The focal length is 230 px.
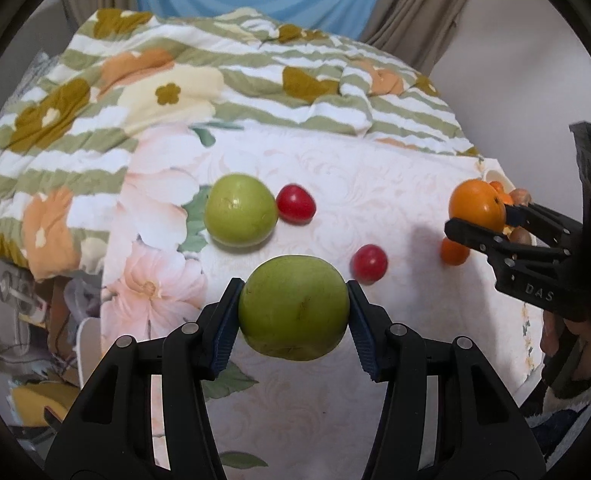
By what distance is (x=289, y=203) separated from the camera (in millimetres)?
189

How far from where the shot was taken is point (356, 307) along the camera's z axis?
3.72 inches

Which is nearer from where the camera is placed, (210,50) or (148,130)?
(148,130)

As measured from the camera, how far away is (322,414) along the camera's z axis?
152 mm

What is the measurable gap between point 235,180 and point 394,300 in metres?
0.173

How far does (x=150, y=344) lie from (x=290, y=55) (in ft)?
2.943

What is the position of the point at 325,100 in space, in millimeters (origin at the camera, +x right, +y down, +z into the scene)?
(74, -337, 492)

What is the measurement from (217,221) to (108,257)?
11.0 cm

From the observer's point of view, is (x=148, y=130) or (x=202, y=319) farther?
(x=148, y=130)

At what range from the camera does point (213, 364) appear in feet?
0.217

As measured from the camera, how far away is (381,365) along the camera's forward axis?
0.213 ft

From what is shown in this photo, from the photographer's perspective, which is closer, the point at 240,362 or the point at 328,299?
the point at 328,299

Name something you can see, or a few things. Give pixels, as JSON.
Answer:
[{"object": "fuzzy dark-and-white sleeve", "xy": [568, 405]}]

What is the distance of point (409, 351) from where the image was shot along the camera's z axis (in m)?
0.065

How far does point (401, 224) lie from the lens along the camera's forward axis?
0.766ft

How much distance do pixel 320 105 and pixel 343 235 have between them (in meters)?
0.415

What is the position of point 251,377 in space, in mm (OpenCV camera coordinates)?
(-33, 105, 153)

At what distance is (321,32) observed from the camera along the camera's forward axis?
0.737 m
